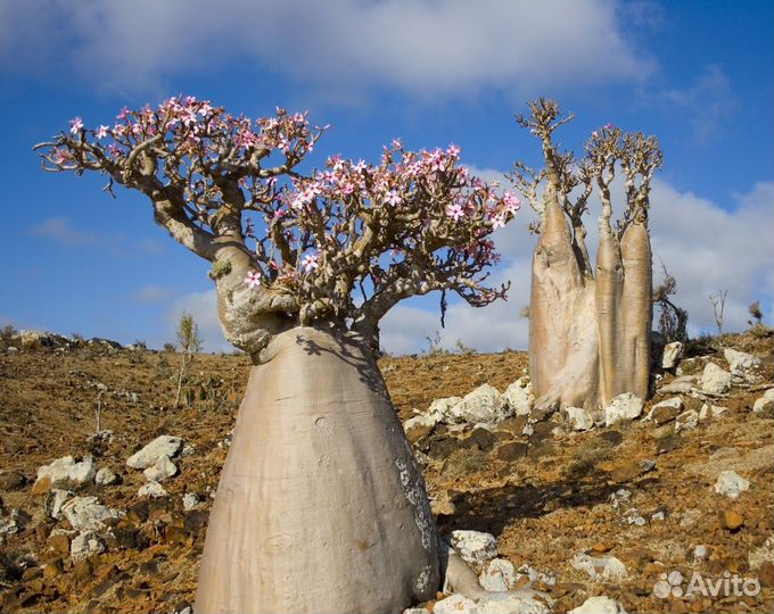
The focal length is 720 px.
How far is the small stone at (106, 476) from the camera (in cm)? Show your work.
Edges: (94, 478), (119, 478)
Actual span ~ 32.3 cm
Span in pixels = 119 - 94 = 25 px
Depth = focal length * actual span / span in pixels = 720 * 32.3 / 25 = 930.2 cm
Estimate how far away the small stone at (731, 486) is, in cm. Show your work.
Edges: (719, 474), (745, 491)
Actual span ~ 25.5 cm
Span in pixels = sqrt((745 - 719)**2 + (491 - 474)**2) = 31 px
Depth = focal length * actual span / span in pixels = 720 * 25.5 / 31 = 592.3 cm
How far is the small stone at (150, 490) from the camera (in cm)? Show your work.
Edges: (137, 491), (167, 492)
Actual span ~ 35.0 cm
Span in pixels = sqrt((167 - 137)**2 + (492 - 491)**2) = 30 px
Depth = focal length * actual span / span in pixels = 720 * 35.0 / 30 = 840.0 cm
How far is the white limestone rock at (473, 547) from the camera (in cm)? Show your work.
Edges: (449, 543), (498, 550)
Actual span ~ 34.4 cm
Span in pixels = sqrt((498 - 449)**2 + (550 - 543)**2) = 49 px
Depth = focal length * actual span / span in pixels = 720 * 34.4 / 49 = 505.5 cm
